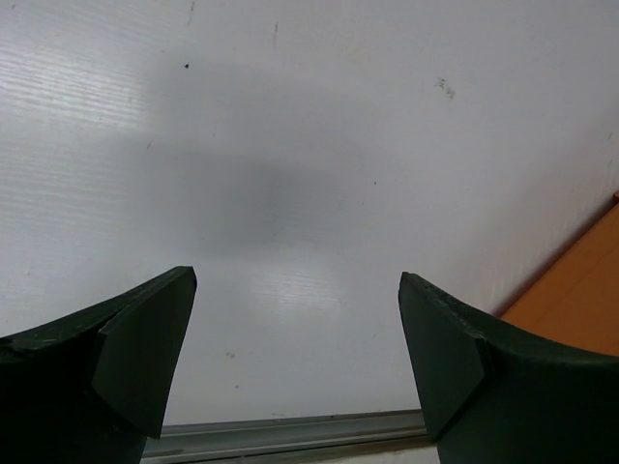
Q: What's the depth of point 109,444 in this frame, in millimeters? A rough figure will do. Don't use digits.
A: ninety millimetres
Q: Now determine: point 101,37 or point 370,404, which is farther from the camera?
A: point 370,404
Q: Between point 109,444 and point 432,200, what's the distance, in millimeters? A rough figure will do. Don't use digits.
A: three hundred seventy-two millimetres
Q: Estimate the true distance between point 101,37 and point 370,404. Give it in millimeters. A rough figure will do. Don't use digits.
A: four hundred sixty-four millimetres
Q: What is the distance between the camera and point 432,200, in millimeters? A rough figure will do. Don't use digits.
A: four hundred four millimetres
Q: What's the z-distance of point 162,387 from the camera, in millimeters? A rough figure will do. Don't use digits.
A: one hundred twenty-one millimetres
